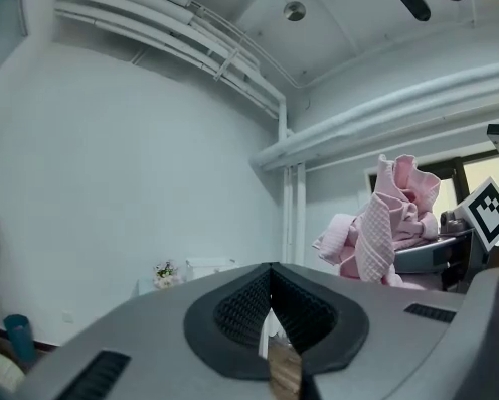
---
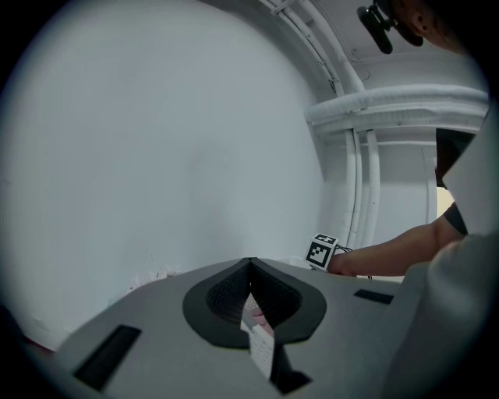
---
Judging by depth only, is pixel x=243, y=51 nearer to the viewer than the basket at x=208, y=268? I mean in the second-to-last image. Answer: No
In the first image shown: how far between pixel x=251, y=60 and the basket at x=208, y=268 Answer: Approximately 1.874 m
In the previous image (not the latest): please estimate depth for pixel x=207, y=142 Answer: Approximately 1.247 m
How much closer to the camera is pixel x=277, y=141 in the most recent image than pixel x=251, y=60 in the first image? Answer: 0.664 m
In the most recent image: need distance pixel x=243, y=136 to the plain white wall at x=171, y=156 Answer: Approximately 0.260 m
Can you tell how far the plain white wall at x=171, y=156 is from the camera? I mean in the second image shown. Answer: Approximately 0.275 m
